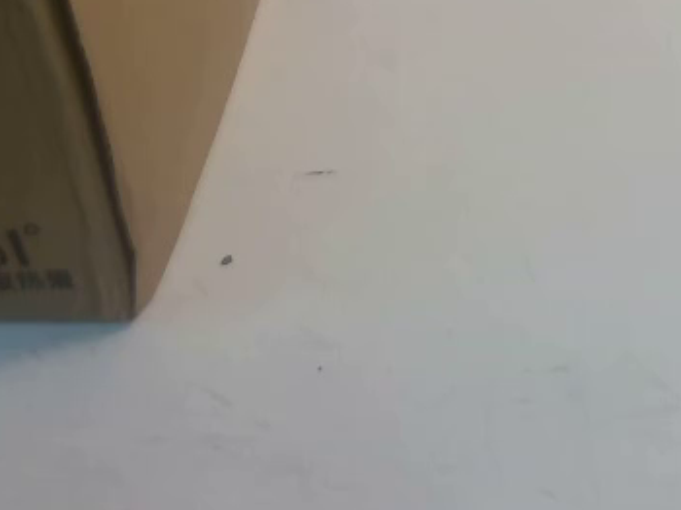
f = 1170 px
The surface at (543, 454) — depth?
around 27.5 centimetres
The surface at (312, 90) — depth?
around 40.0 centimetres
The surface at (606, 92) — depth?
around 38.7 centimetres
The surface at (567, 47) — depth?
around 40.9 centimetres
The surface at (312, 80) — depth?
around 40.5 centimetres
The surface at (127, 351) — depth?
around 31.2 centimetres
